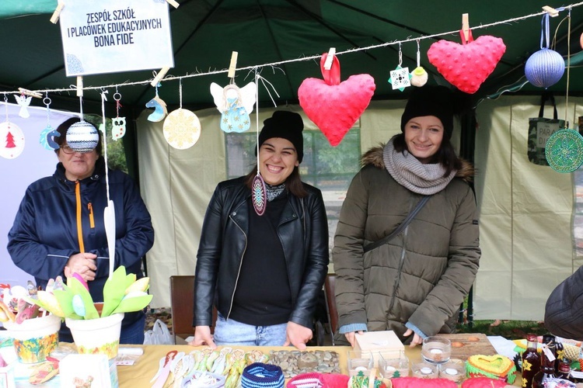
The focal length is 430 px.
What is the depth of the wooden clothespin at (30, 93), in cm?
164.7
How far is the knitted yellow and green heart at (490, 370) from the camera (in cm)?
137.2
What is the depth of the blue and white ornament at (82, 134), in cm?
162.2
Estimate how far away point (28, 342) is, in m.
1.41
